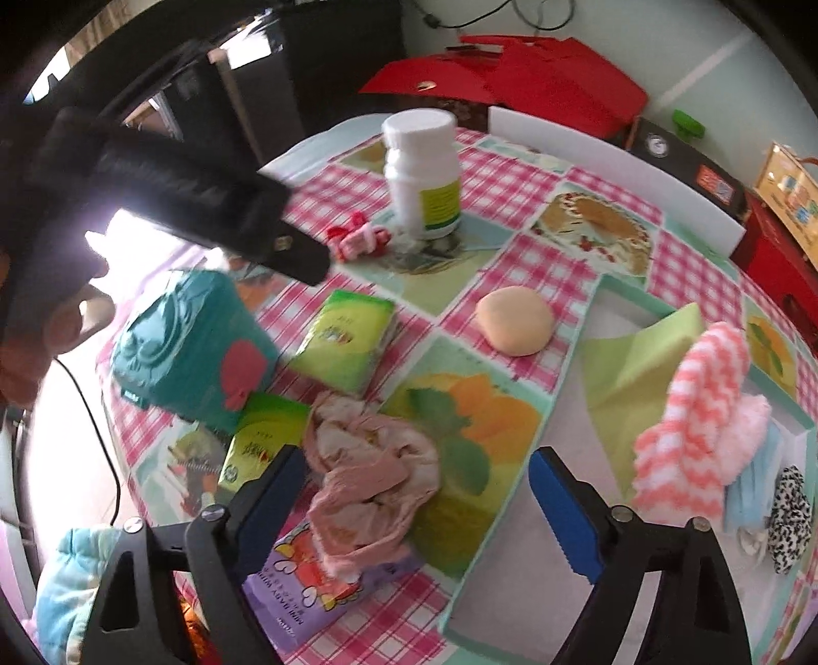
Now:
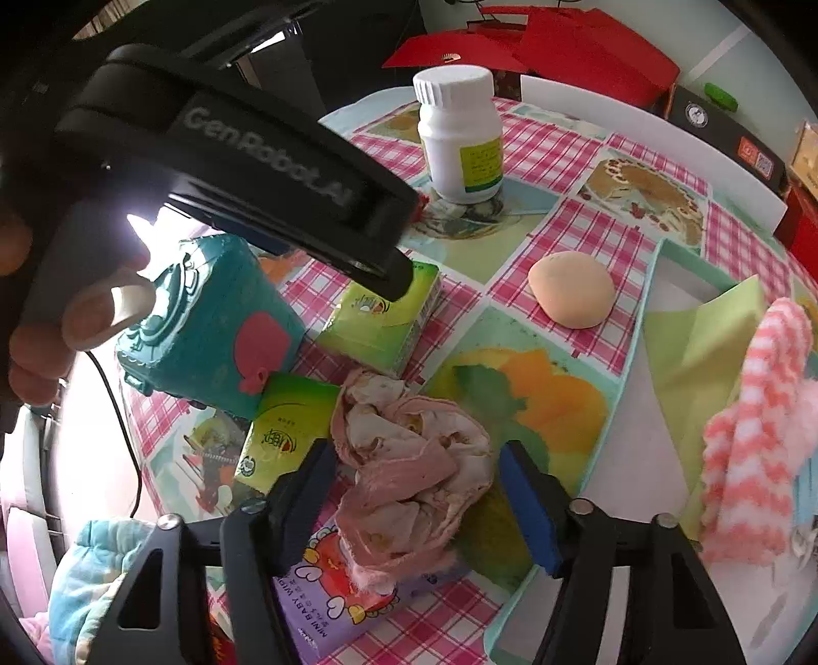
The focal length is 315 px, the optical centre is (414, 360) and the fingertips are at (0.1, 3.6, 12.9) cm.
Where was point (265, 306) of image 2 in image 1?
[246, 333]
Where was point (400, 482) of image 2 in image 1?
[360, 485]
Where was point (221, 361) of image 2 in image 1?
[209, 382]
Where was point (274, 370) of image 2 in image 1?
[253, 390]
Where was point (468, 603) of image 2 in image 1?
[424, 593]
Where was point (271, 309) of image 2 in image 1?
[251, 336]
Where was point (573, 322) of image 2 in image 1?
[514, 350]
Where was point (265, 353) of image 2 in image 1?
[245, 375]
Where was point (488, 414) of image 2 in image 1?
[437, 429]
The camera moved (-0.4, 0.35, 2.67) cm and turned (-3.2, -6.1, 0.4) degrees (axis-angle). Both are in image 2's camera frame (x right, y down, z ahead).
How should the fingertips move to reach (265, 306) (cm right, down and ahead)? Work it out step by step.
In image 1: (246, 333)
Lens distortion: too large to triangulate
Depth by eye ~ 14.4 cm
Right of the camera ~ -7.5 cm
Down from the camera ~ -2.7 cm
Offset = (right, down, depth) - fingertips = (-7.5, -2.7, 14.4) - (0.1, 3.6, 12.9) = (-7.6, -6.3, 1.5) cm
Would closing now pinch that exact spot? no
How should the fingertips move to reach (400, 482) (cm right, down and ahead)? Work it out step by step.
In image 1: (360, 485)
Lens distortion: too large to triangulate
Depth by eye ~ 11.1 cm
Right of the camera ~ -0.5 cm
Down from the camera ~ 4.5 cm
Offset = (right, down, depth) - fingertips = (-0.5, 4.5, 11.1) - (0.1, 3.6, 12.9) = (-0.6, 0.9, -1.8) cm
Would closing now pinch that exact spot? yes
